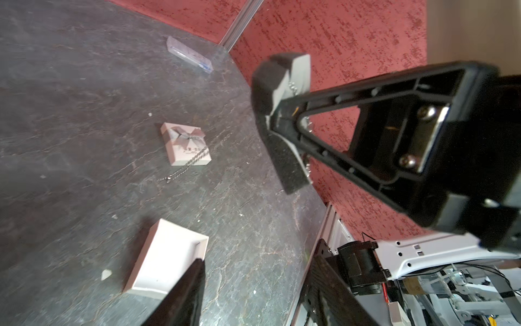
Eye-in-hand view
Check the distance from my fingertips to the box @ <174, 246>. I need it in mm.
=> 212 millimetres
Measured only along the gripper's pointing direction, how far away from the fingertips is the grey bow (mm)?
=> 253 millimetres
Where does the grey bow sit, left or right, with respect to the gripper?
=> Left
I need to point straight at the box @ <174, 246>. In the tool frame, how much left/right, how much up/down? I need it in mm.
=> 119 millimetres to the left and 129 millimetres down
